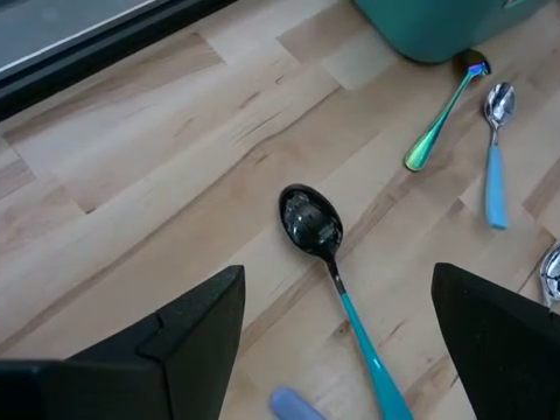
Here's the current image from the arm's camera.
**Which way in the image should the teal handle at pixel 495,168 be dragged so it ends up nearer the black-bowled spoon at pixel 310,221, right or left?
[A] right
[B] left**
[B] left

**Starting above the teal handle, does the gripper need to move right in the image to reach the black-bowled spoon at pixel 310,221?
[A] no
[B] yes**
[A] no

